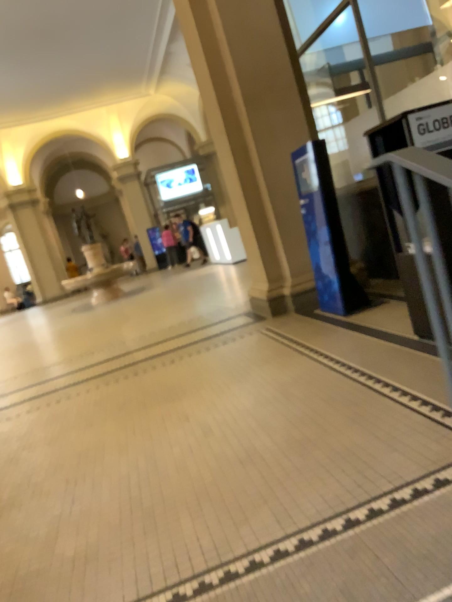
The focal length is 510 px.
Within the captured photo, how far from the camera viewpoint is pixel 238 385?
3.16m

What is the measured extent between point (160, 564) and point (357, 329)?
94.0 inches

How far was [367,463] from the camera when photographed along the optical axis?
1850mm

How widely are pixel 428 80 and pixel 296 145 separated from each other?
3.72ft

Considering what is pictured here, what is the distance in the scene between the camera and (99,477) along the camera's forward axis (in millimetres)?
2414

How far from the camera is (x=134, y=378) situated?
4188 mm

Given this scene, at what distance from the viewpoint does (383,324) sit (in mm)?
3578

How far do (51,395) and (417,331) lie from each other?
3021 millimetres

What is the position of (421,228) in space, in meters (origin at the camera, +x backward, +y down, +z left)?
(-0.76, -0.11, -0.29)

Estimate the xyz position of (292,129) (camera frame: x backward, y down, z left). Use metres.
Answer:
(-4.46, -1.49, -0.57)

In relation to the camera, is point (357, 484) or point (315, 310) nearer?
point (357, 484)

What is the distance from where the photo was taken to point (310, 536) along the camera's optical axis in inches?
60.9

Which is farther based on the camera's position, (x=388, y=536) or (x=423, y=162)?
(x=388, y=536)

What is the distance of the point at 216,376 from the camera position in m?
3.50

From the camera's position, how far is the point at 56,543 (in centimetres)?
195

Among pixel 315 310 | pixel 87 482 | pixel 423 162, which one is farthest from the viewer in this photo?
pixel 315 310

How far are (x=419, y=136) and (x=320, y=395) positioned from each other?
1.42 m

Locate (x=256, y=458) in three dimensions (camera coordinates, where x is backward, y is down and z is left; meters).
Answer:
(-2.14, 0.67, -0.13)

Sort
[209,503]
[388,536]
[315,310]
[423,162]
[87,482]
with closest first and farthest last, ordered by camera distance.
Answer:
[423,162]
[388,536]
[209,503]
[87,482]
[315,310]

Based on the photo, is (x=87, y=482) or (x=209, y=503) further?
(x=87, y=482)

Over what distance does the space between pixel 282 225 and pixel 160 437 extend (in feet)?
8.52

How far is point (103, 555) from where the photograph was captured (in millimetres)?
1773

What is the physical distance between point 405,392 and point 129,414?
1.73 metres
